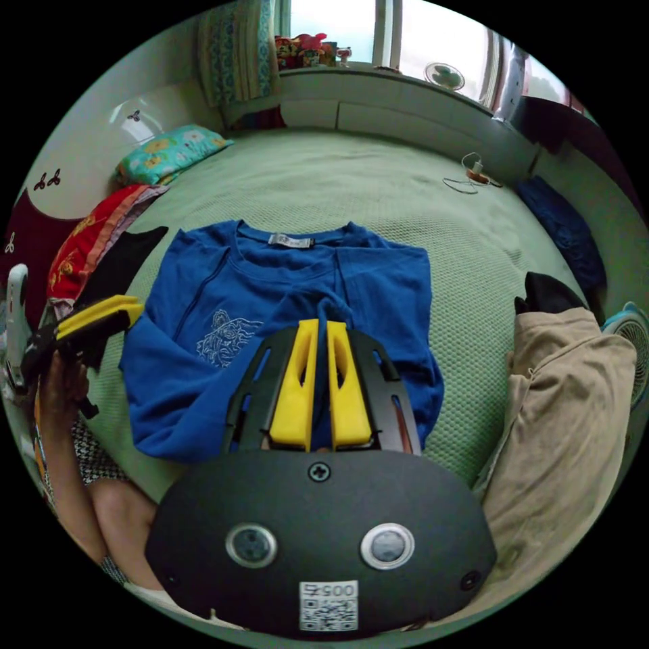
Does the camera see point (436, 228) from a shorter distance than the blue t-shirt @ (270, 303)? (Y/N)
N.
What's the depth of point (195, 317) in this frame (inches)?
Point (195, 317) sits about 9.8 inches away.
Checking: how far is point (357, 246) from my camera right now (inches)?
The camera is 11.8 inches from point (357, 246).
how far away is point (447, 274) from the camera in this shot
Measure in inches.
Approximately 11.4 inches.
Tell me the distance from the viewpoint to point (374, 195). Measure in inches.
It's 16.0 inches away.
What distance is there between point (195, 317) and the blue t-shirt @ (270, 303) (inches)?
About 4.9 inches.
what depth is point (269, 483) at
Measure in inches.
Maybe 1.6 inches.
